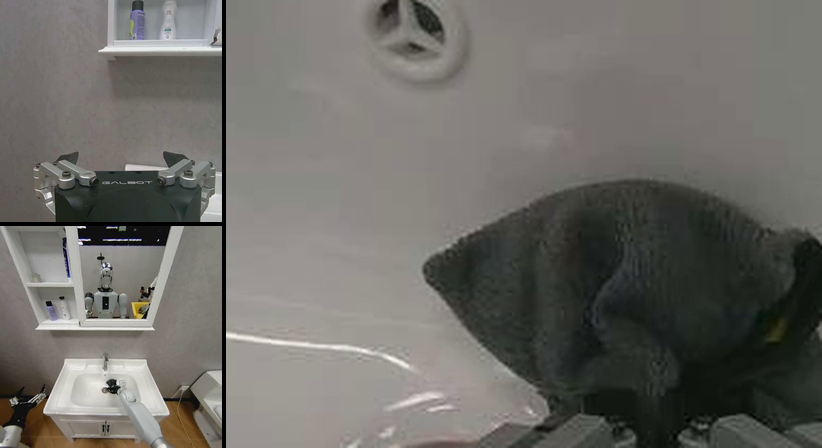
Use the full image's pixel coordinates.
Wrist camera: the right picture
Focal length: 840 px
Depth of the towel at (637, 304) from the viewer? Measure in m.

0.183 m

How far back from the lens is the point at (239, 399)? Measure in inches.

10.6 in

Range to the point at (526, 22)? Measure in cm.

20.0 cm

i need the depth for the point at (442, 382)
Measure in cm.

25.5 cm

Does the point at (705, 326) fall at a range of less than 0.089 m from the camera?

no

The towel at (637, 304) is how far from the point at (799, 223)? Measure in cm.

5.5 cm

